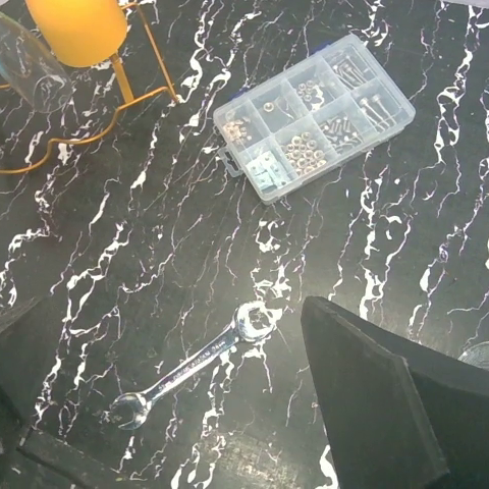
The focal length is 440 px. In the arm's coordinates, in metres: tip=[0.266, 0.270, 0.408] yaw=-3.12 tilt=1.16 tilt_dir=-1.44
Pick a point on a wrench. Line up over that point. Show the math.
Wrench: at (240, 331)
Going straight down, the gripper lands at: (254, 352)
Error right in the picture: about -0.014 m
Error up in the picture: about 0.024 m
Picture right, in the arm's axes = (cos(yaw), sin(yaw)) = (cos(-3.12), sin(-3.12)) = (-1.000, -0.022)
Picture up, in the arm's axes = (-sin(yaw), cos(yaw)) = (0.022, -1.000)
Move = error right * picture right + error up * picture up = -0.014 * (-1.000, -0.022) + 0.024 * (0.022, -1.000) = (0.015, -0.024) m
Target = tip + move = (0.266, 0.270) + (0.015, -0.024) = (0.281, 0.246) m
Length of the move = sqrt(0.015^2 + (-0.024)^2) = 0.028 m
Lined up already (within 0.02 m)? 0.028 >= 0.02, so no
